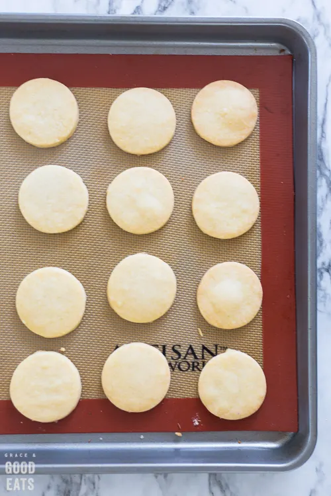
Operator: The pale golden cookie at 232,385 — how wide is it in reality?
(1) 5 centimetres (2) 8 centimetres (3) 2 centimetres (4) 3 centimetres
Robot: 1
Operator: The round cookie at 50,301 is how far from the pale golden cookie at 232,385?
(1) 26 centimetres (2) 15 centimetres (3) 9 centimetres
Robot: 2
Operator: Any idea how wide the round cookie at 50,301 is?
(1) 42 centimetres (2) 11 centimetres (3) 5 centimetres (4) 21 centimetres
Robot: 3
